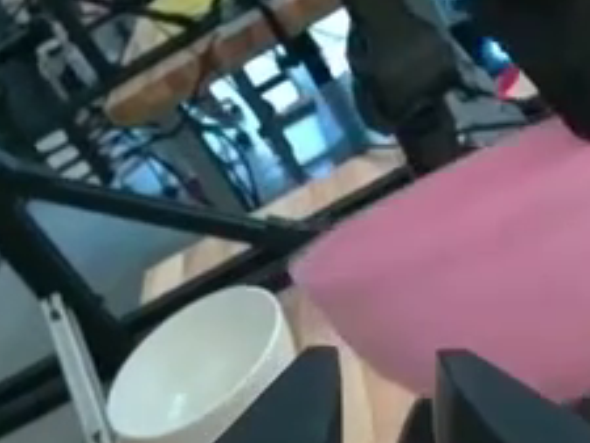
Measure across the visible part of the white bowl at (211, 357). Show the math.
Actual span ≈ 14.5 cm
Edges: (130, 439), (273, 297)
Apparent span = √((273 - 130)² + (439 - 297)²) = 202 px
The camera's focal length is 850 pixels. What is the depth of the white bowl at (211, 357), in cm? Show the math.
Distance = focal length · actual span / apparent span = 850 · 14.5 / 202 = 61.0 cm
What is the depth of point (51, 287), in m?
0.780
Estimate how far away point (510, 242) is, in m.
0.241
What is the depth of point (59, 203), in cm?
74.8
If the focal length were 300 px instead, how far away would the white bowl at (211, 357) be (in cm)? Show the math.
Distance = focal length · actual span / apparent span = 300 · 14.5 / 202 = 21.5 cm
